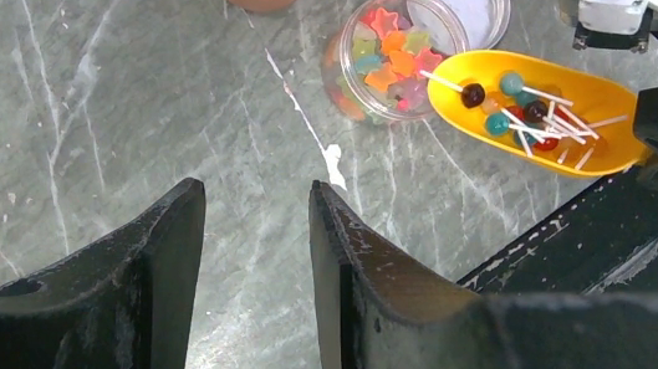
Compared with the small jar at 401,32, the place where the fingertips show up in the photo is lower.
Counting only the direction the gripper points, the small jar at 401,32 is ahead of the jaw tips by 19.4 centimeters.
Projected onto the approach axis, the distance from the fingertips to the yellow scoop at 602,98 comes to 12.8 centimeters.
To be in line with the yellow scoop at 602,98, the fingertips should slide 19.3 centimeters to the right.
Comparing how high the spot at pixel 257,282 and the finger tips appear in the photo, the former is lower.
